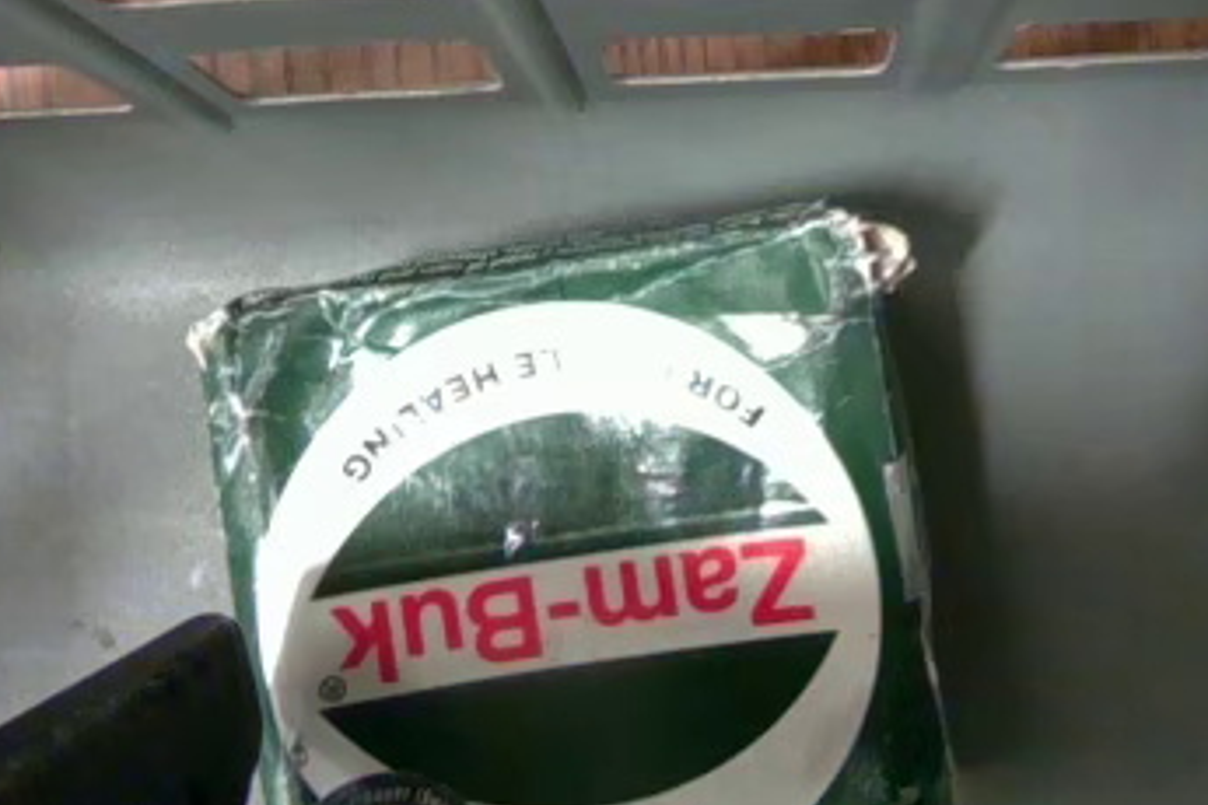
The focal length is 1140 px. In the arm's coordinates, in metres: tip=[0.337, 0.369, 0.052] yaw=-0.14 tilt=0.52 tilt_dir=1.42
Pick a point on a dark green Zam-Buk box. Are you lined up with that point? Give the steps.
Dark green Zam-Buk box: pixel (582, 579)
Going straight down, the gripper lands at: (732, 669)
Error right in the picture ≈ -0.013 m
Error up in the picture ≈ 0.008 m
Picture right, in the arm's axes = (cos(yaw), sin(yaw)) = (cos(-0.14), sin(-0.14)) = (0.990, -0.140)
Picture up, in the arm's axes = (-sin(yaw), cos(yaw)) = (0.140, 0.990)
Move = error right · picture right + error up · picture up = -0.013 · (0.990, -0.140) + 0.008 · (0.140, 0.990) = (-0.012, 0.010) m
Goal = tip + move = (0.337, 0.369) + (-0.012, 0.010) = (0.325, 0.379) m
Distance to move = √((-0.012)² + 0.010²) = 0.016 m
Lined up (within 0.02 m)? 0.016 < 0.02, so yes
